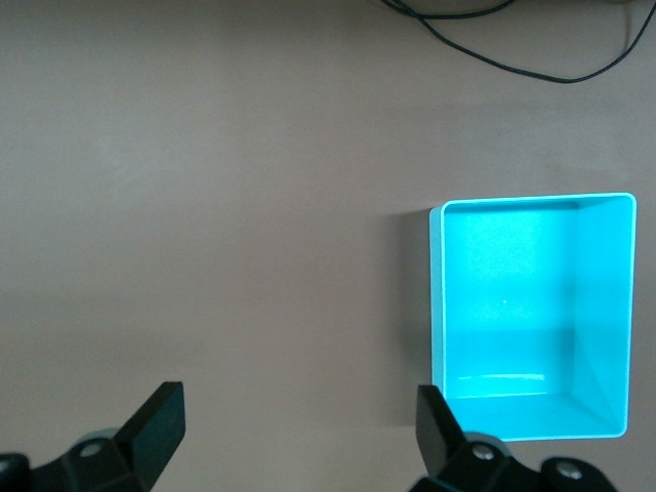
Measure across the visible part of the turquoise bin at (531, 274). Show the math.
True span ≈ 25.5 cm
Edges: (432, 319), (631, 315)
Span in the image = √((631 - 432)² + (319 - 315)²) = 199 px
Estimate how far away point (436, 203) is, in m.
0.589
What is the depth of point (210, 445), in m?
0.634
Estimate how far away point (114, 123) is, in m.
0.577
